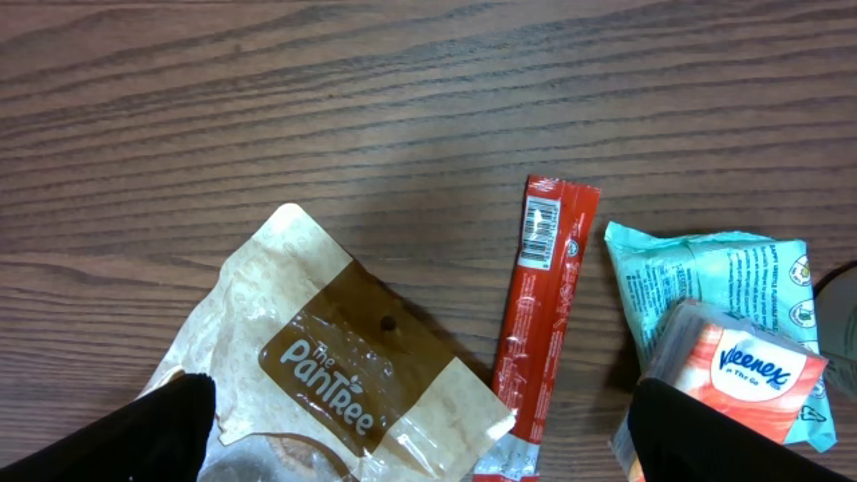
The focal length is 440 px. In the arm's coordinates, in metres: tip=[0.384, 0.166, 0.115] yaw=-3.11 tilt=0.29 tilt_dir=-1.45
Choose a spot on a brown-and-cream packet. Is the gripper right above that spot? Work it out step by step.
Brown-and-cream packet: at (346, 387)
Spot straight below the gripper: (432, 275)
Offset right in the image: about -0.040 m
Offset up in the image: about -0.049 m
Image right, in the arm's axes = (cos(yaw), sin(yaw)) = (cos(-3.11), sin(-3.11)) = (-1.000, -0.032)
Image up, in the arm's axes = (-sin(yaw), cos(yaw)) = (0.032, -1.000)
Move = offset right * image right + offset up * image up = -0.040 * (-1.000, -0.032) + (-0.049) * (0.032, -1.000) = (0.038, 0.050) m
Target = tip + move = (0.384, 0.166) + (0.038, 0.050) = (0.422, 0.216) m
Distance to move = sqrt(0.038^2 + 0.050^2) = 0.063 m
Lined up (within 0.02 m)? 0.063 >= 0.02, so no
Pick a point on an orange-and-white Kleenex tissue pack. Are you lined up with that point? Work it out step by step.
Orange-and-white Kleenex tissue pack: at (739, 367)
Spot straight below the gripper: (432, 275)
Offset right in the image: about 0.116 m
Offset up in the image: about -0.022 m
Image right, in the arm's axes = (cos(yaw), sin(yaw)) = (cos(-3.11), sin(-3.11)) = (-1.000, -0.032)
Image up, in the arm's axes = (-sin(yaw), cos(yaw)) = (0.032, -1.000)
Move = offset right * image right + offset up * image up = 0.116 * (-1.000, -0.032) + (-0.022) * (0.032, -1.000) = (-0.117, 0.018) m
Target = tip + move = (0.384, 0.166) + (-0.117, 0.018) = (0.267, 0.184) m
Distance to move = sqrt((-0.117)^2 + 0.018^2) = 0.118 m
Lined up (within 0.02 m)? 0.118 >= 0.02, so no
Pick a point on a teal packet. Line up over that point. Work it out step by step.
Teal packet: at (737, 269)
Spot straight below the gripper: (432, 275)
Offset right in the image: about 0.123 m
Offset up in the image: about 0.012 m
Image right, in the arm's axes = (cos(yaw), sin(yaw)) = (cos(-3.11), sin(-3.11)) = (-1.000, -0.032)
Image up, in the arm's axes = (-sin(yaw), cos(yaw)) = (0.032, -1.000)
Move = offset right * image right + offset up * image up = 0.123 * (-1.000, -0.032) + 0.012 * (0.032, -1.000) = (-0.123, -0.016) m
Target = tip + move = (0.384, 0.166) + (-0.123, -0.016) = (0.261, 0.150) m
Distance to move = sqrt((-0.123)^2 + (-0.016)^2) = 0.124 m
Lined up to begin with (within 0.02 m)? 0.124 >= 0.02, so no
